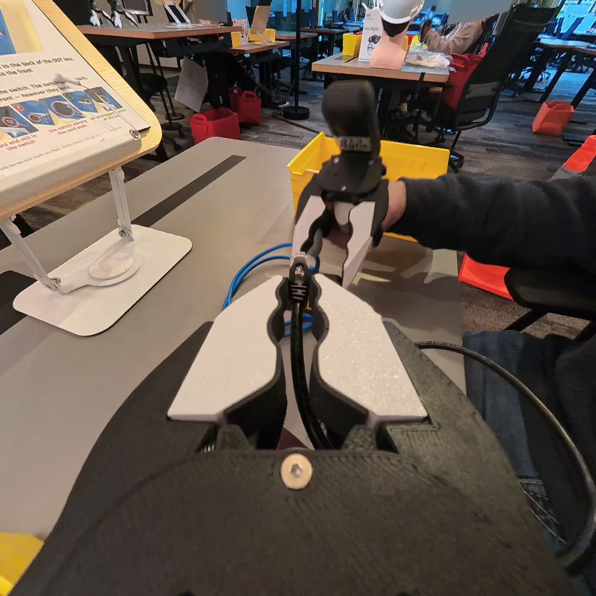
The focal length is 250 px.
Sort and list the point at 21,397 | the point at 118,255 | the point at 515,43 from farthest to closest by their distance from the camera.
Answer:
the point at 515,43 > the point at 118,255 > the point at 21,397

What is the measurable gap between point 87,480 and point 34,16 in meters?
0.520

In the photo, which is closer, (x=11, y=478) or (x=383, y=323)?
(x=383, y=323)

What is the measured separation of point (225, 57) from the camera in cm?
267.4

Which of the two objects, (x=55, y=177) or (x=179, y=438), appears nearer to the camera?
(x=179, y=438)

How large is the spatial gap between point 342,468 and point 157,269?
44.0 centimetres

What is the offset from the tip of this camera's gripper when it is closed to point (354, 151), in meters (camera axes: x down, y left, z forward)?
(-0.157, -0.064, 0.142)

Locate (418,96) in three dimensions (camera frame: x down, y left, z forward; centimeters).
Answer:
(-164.9, -98.8, 204.8)

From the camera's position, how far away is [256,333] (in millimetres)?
88

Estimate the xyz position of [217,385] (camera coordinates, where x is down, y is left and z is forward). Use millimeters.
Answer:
(24, 23, 70)

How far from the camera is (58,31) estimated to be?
313 mm

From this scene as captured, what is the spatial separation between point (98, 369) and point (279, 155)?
27.88 inches

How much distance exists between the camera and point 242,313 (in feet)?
0.321

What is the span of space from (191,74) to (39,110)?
11.823ft

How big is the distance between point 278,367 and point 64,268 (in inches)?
19.82

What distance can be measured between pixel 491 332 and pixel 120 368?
522 mm

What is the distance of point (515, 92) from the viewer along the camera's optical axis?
4.748 metres

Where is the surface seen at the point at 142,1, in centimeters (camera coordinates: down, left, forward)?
(-275.7, 144.6, 232.7)

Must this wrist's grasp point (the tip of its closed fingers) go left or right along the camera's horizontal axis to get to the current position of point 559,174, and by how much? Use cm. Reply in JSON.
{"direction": "right", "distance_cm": 106.6}

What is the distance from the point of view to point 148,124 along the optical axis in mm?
358

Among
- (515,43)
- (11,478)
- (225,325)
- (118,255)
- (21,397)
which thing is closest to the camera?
(225,325)

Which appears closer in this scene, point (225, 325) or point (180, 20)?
point (225, 325)

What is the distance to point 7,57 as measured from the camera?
0.884 feet

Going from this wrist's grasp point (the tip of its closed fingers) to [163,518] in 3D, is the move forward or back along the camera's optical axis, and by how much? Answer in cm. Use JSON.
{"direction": "back", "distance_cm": 10.0}

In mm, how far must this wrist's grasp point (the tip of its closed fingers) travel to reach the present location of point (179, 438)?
99

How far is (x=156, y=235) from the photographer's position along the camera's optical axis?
47.2cm

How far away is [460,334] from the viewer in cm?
34.4
